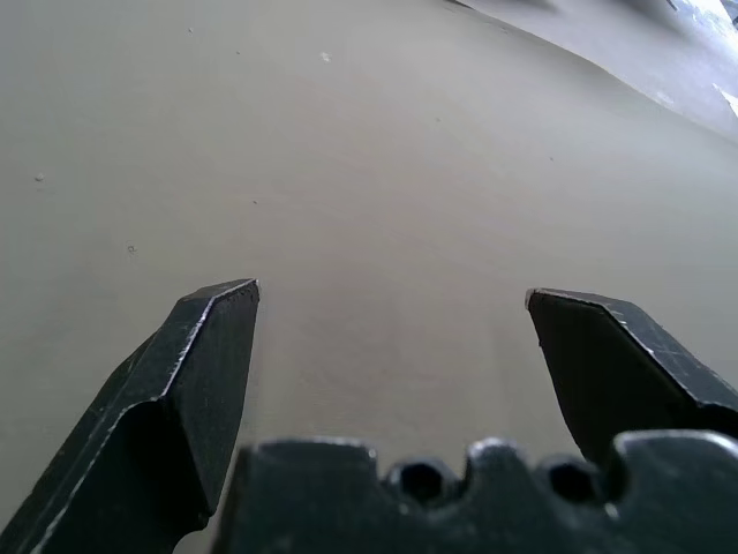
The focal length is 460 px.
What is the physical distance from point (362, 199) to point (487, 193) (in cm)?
5.4

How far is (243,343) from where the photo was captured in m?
0.10

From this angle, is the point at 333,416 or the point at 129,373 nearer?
the point at 129,373

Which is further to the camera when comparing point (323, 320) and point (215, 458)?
point (323, 320)

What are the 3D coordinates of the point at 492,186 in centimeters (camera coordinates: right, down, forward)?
(5.2, -3.6, 18.0)

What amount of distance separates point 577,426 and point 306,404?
60 millimetres

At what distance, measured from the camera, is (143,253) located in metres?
0.12

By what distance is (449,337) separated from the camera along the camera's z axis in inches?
5.17

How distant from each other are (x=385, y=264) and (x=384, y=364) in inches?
1.28

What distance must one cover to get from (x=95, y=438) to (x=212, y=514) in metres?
0.02

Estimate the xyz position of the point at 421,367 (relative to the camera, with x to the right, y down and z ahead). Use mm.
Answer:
(16, 25, 125)

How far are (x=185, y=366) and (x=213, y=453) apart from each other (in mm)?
16

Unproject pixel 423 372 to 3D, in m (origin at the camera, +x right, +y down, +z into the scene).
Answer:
(0.016, 0.026, 0.124)

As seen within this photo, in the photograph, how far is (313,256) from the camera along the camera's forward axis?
133 millimetres

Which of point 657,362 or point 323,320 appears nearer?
point 657,362

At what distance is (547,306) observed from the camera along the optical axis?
95 millimetres

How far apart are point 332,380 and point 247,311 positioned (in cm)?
3.2

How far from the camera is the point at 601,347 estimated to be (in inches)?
2.96

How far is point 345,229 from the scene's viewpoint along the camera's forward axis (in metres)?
0.14

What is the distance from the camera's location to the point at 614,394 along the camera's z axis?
0.07 m

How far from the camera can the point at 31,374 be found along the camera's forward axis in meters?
0.09
